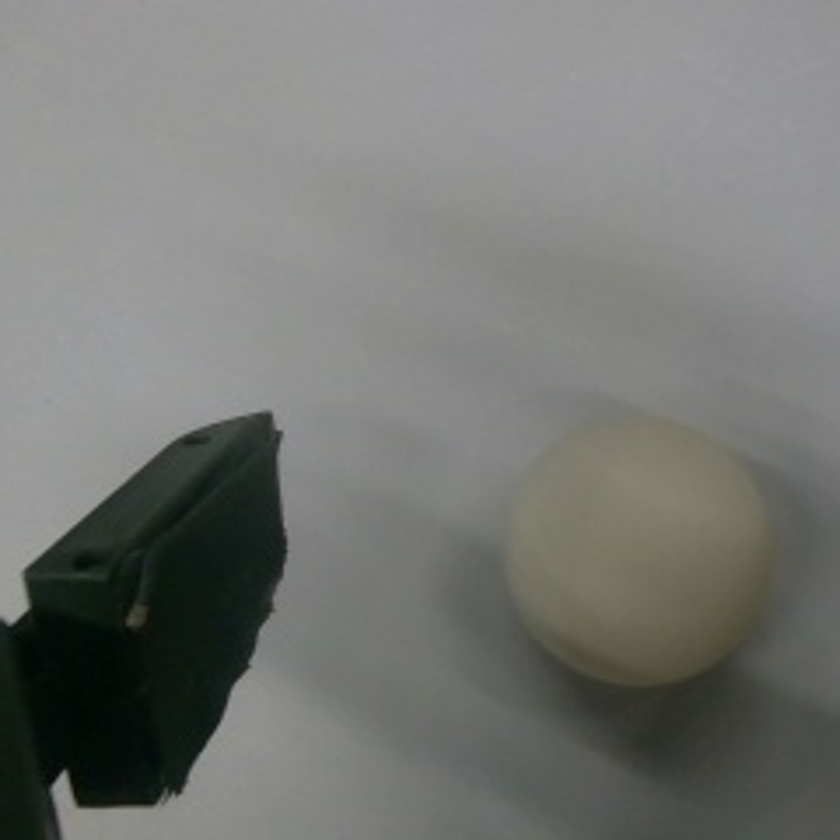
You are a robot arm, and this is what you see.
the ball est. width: 4cm
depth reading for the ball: 10cm
